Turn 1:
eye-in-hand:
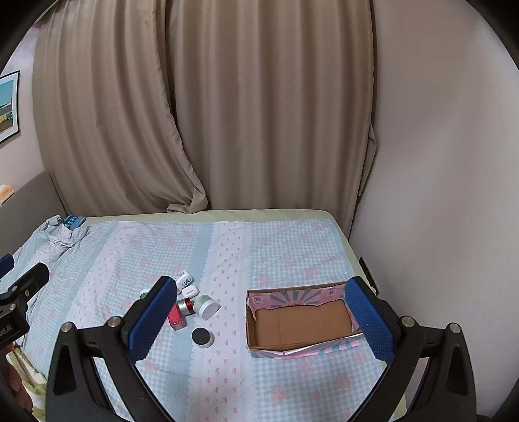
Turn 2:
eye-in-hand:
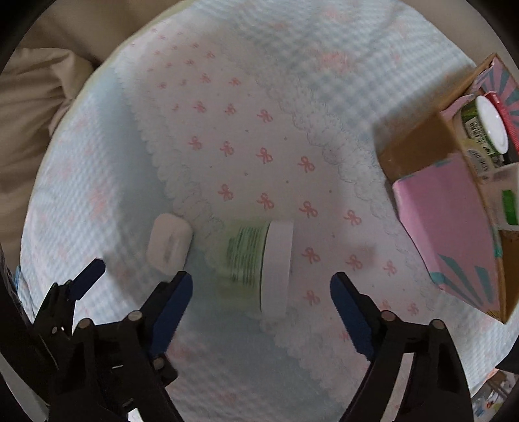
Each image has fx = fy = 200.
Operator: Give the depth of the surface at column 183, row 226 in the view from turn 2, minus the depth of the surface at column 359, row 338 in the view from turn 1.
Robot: -266 mm
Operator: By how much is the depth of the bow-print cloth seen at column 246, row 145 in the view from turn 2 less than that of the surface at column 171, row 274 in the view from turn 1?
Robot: 523 mm
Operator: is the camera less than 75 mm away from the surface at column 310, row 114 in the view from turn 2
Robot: no
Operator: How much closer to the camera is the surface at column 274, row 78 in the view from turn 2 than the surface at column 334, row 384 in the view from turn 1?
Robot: 196 mm
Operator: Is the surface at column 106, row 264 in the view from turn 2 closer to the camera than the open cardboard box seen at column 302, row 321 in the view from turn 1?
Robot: yes
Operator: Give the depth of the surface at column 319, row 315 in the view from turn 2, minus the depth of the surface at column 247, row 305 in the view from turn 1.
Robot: -339 mm
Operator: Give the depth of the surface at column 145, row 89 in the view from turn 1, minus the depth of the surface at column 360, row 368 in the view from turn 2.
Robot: 522 mm
